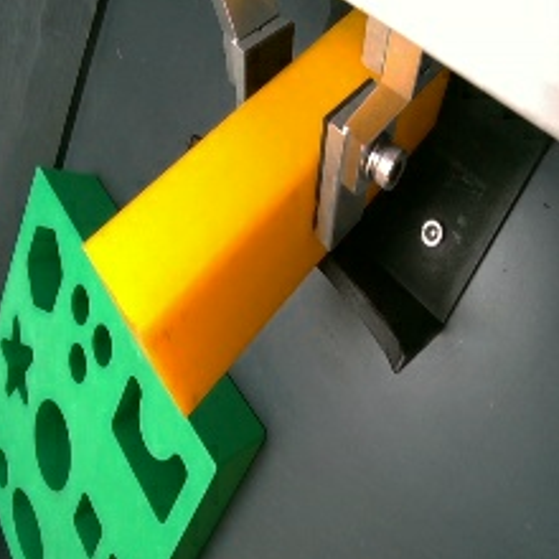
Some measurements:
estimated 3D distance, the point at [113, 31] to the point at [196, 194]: 28 cm.
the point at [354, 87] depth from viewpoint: 15 cm.
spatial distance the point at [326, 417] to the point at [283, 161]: 15 cm.
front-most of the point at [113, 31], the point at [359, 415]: The point at [359, 415].
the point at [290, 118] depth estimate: 14 cm.
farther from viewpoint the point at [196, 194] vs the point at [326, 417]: The point at [326, 417].
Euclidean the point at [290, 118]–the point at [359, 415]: 14 cm.
